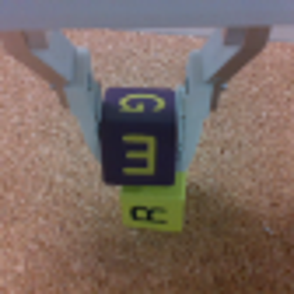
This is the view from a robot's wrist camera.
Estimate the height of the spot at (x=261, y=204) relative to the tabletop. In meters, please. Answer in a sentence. Its height is 0.000 m.
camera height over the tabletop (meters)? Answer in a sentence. It's 0.185 m up.
